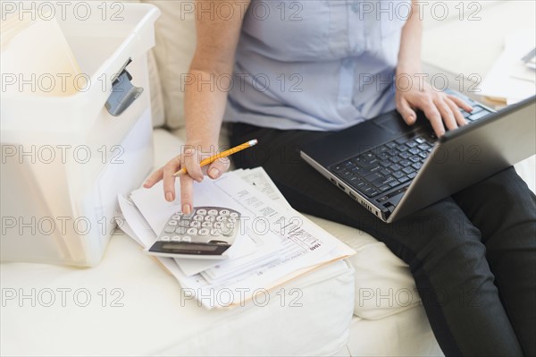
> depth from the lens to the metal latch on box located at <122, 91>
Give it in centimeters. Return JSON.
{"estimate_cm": 130.8}
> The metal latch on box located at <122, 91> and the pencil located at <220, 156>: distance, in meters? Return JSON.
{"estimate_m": 0.172}
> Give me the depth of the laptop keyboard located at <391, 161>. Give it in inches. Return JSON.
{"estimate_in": 57.9}
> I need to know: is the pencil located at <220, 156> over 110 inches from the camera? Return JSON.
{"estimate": false}
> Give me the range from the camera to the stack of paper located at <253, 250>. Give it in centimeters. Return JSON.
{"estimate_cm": 129.3}
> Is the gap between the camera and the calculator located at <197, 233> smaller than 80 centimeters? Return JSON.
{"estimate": false}
